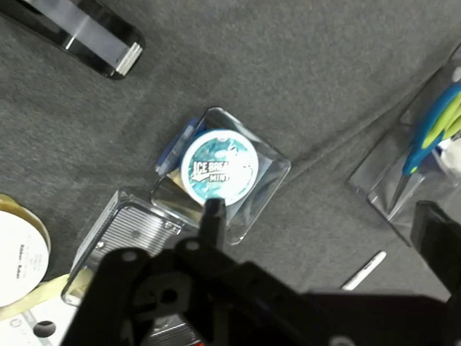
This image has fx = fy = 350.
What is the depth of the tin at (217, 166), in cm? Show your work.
True size: about 7.2 cm
Edges: (179, 166), (258, 168)
Size in pixels = sqrt((258 - 179)^2 + (168 - 166)^2) = 79 px
Depth = focal length * true size / size in pixels = 350 * 7.2 / 79 = 31.9 cm
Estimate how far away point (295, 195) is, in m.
0.429
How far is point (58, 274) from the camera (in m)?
0.351
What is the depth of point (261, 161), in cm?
34.2
